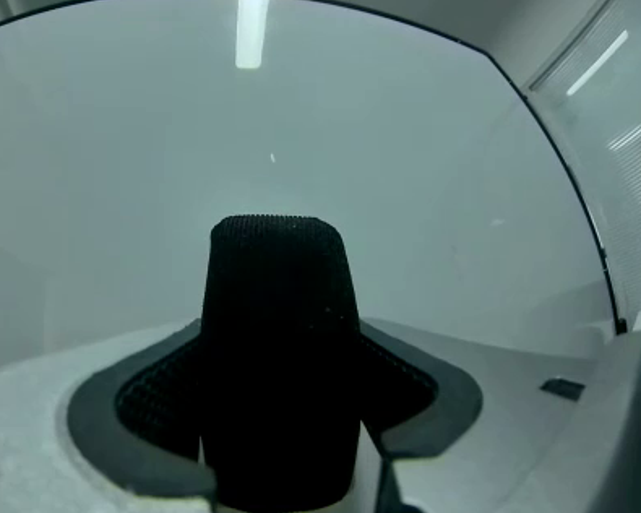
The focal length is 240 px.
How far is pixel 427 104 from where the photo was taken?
214mm

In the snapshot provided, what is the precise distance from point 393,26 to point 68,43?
429 millimetres

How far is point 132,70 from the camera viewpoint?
0.397ft

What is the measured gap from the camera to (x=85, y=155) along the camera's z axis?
9.9 cm

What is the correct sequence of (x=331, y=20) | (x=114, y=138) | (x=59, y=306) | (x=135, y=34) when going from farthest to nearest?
(x=331, y=20) > (x=135, y=34) > (x=114, y=138) > (x=59, y=306)

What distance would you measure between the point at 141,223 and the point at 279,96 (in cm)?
13.4

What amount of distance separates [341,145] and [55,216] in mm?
188

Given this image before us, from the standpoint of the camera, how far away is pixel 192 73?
0.137m

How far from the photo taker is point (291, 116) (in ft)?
0.505

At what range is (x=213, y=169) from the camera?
12.6cm

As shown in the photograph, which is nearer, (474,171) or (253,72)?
(253,72)

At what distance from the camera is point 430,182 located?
0.586 ft

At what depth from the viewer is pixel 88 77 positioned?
0.107m

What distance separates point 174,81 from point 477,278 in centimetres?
26.7

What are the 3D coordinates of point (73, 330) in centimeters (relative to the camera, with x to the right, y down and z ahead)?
(-11.4, 4.3, 8.3)

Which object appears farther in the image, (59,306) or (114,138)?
(114,138)

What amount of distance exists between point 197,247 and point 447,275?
6.02 inches

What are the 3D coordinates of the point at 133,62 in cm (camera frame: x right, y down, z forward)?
(-15.1, -15.5, 12.3)

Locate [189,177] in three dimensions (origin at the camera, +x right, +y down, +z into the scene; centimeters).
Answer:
(-7.4, -4.3, 12.0)

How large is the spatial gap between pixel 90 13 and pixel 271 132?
1.001 feet

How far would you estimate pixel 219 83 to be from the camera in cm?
14.3

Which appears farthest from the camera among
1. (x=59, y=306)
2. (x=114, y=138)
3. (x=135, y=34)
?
(x=135, y=34)
